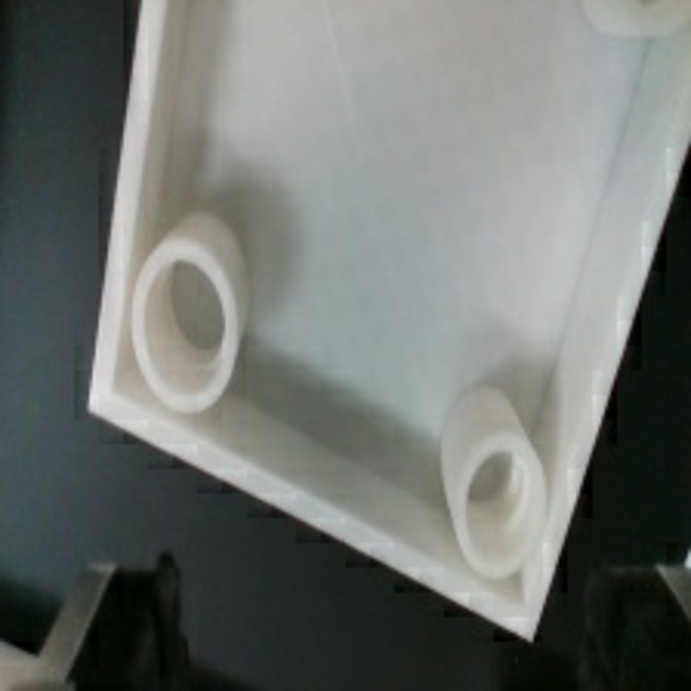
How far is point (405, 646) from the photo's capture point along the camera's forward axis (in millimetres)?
211

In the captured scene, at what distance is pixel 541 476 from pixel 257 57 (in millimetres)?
127

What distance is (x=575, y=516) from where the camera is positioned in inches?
8.09

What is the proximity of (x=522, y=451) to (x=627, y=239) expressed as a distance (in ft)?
0.174

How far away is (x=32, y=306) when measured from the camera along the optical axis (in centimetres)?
17.3

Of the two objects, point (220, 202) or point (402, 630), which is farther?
point (402, 630)

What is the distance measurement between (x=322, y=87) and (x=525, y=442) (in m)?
0.098

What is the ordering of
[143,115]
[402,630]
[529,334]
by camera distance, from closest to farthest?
[143,115] → [529,334] → [402,630]

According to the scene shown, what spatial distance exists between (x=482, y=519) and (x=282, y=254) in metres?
0.095

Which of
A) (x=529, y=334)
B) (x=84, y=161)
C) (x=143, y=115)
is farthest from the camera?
(x=529, y=334)

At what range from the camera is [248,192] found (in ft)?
0.564

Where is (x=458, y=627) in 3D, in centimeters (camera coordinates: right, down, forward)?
(4.7, 7.0, 21.2)

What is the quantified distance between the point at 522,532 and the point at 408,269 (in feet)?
0.222

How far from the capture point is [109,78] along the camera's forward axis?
16.3cm

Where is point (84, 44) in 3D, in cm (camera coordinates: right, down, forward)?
(-8.7, -5.5, 16.0)

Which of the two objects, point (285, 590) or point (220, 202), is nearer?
point (220, 202)

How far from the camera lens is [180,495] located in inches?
7.49

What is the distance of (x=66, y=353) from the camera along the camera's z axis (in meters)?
0.177

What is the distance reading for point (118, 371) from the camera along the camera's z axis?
0.153 metres

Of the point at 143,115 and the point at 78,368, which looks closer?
the point at 143,115

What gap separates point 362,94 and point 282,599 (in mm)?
118

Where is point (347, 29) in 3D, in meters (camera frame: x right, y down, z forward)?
(-0.001, -0.059, 0.164)

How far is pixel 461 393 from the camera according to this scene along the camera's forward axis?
19.0cm
